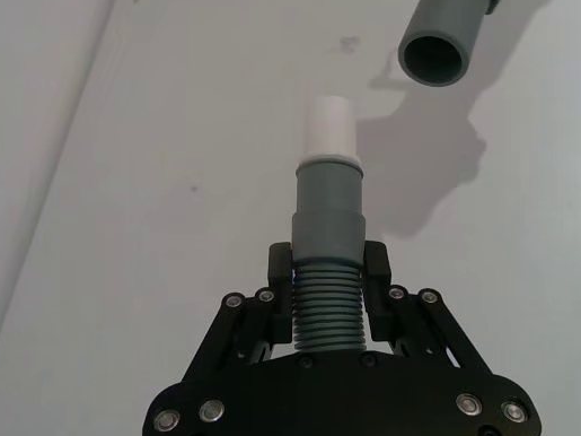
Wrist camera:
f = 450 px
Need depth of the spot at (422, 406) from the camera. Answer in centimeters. ~9.1 centimeters.
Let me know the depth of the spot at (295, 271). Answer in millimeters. ~148 millimeters.
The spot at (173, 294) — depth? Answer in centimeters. ~31.1 centimeters.
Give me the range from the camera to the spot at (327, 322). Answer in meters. ~0.139 meters.
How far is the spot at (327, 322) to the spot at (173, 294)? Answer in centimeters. ~19.6 centimeters.
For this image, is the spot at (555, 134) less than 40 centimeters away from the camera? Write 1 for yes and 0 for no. 1
